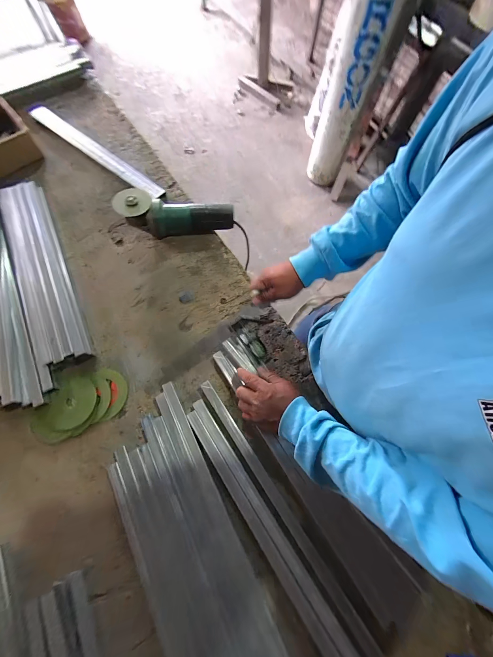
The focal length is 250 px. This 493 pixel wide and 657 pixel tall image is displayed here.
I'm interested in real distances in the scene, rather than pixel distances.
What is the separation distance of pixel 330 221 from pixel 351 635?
69.38 inches

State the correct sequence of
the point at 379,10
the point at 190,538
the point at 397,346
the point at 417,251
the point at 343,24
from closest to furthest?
the point at 417,251 → the point at 397,346 → the point at 190,538 → the point at 379,10 → the point at 343,24

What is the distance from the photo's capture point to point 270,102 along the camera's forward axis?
1.81 meters

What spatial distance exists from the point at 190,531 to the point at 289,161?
202.3 cm

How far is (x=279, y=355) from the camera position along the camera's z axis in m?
0.54

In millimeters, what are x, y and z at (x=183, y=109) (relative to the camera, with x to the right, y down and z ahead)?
(-473, -1648, 1858)

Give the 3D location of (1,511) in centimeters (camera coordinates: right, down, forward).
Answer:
(-41.8, 31.3, 42.3)

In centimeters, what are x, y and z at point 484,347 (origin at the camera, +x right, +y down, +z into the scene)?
(16.9, 1.4, 17.6)

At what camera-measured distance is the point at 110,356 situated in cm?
53.5

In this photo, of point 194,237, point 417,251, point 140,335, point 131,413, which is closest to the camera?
point 417,251

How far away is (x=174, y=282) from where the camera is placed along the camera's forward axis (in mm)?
594

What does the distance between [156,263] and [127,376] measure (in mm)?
275

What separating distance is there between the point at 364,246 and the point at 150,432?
509 mm

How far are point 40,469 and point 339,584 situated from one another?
1.829ft

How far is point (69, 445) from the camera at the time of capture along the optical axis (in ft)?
1.57

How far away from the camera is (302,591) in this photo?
0.40 meters

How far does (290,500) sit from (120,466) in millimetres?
313

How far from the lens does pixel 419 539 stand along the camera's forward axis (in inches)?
9.58

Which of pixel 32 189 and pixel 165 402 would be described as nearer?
pixel 165 402

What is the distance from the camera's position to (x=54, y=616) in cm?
37.2

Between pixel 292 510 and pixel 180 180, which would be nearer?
pixel 292 510

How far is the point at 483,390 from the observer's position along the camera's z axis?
6.90 inches

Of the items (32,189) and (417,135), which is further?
(32,189)
